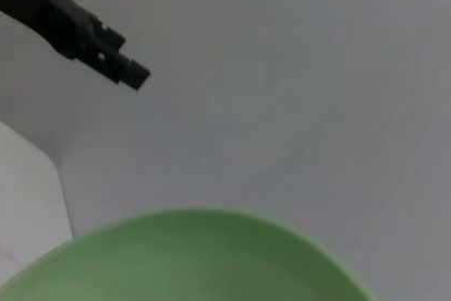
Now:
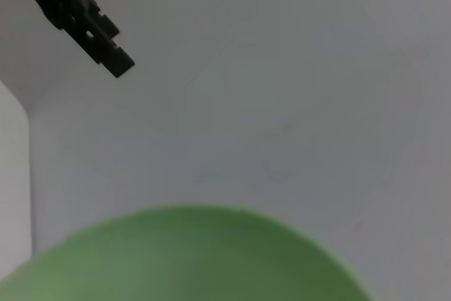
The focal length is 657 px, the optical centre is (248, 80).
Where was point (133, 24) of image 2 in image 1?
[142, 38]
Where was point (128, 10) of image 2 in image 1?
[134, 25]
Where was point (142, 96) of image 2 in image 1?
[165, 112]
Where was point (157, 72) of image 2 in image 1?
[175, 84]
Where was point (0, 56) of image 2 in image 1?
[16, 92]
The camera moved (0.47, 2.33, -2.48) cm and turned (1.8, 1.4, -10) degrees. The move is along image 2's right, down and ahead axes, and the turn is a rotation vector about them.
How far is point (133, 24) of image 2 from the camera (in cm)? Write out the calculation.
In image 1: (142, 38)
Lens distortion: small
With the camera's turn undone = (142, 38) rotated by (-1.8, -1.4, 10) degrees = (133, 39)
Parallax in y = 39 - 24 = 15 px
Pixels from centre = 39 - 80 = -41 px
Depth = (focal length · move down - pixels from centre · move ahead) / parallax = (657 · 2.33 - (-41) · (-2.48)) / 15 = (1530.81 - 101.68) / 15 = 1429.13 / 15 = 95.3 cm
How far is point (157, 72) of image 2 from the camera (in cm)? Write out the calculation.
In image 1: (175, 84)
Lens distortion: small
With the camera's turn undone = (175, 84) rotated by (-1.8, -1.4, 10) degrees = (157, 90)
Parallax in y = 90 - 72 = 18 px
Pixels from centre = 90 - 80 = 10 px
Depth = (focal length · move down - pixels from centre · move ahead) / parallax = (657 · 2.33 - 10 · (-2.48)) / 18 = (1530.81 - (-24.8)) / 18 = 1555.61 / 18 = 86.4 cm
